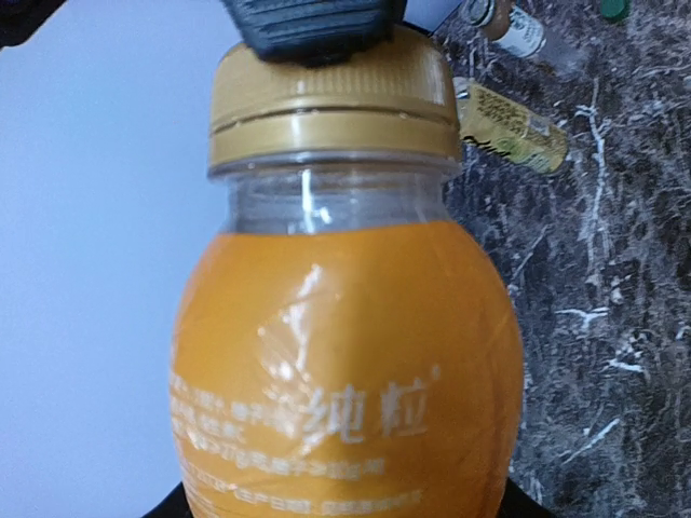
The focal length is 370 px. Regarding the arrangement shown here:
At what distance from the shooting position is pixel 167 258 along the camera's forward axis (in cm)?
54.7

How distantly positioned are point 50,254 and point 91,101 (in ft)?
0.927

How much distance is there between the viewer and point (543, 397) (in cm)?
36.5

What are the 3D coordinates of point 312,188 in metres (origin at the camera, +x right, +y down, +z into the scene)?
(-0.004, -0.011, 0.054)

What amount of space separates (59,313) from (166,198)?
262mm

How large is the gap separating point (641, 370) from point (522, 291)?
194mm

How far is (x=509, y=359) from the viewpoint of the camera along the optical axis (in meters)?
0.058

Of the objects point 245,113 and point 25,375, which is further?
point 25,375

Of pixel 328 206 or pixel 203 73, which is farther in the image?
pixel 203 73

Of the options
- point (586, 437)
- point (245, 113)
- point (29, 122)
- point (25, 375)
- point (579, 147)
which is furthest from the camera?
point (29, 122)

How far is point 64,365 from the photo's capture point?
46.2 centimetres

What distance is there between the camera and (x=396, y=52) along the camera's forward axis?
5.1cm

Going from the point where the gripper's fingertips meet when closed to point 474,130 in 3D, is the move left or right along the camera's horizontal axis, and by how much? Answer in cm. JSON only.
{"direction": "right", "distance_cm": 13.2}

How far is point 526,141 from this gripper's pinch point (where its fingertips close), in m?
0.366

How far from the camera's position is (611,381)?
0.285m

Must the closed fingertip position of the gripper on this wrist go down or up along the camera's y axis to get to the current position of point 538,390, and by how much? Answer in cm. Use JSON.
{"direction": "down", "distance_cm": 9.9}

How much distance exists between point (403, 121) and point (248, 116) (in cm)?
2.4

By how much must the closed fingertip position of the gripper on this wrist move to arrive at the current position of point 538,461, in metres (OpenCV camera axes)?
(0.235, 0.182, 0.255)

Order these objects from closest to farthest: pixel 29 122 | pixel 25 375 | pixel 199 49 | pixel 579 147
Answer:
pixel 579 147
pixel 25 375
pixel 29 122
pixel 199 49

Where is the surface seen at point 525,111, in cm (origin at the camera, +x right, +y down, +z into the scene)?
(19.8, -15.6, 33.4)

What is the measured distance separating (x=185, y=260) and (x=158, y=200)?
0.366ft

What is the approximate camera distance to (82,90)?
52.4cm

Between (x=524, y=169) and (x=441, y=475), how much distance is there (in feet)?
1.593

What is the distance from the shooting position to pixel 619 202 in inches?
11.94

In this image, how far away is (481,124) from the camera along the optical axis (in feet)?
1.063

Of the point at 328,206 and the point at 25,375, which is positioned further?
the point at 25,375

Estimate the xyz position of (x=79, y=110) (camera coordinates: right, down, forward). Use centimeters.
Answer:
(-46.3, -26.9, 51.8)
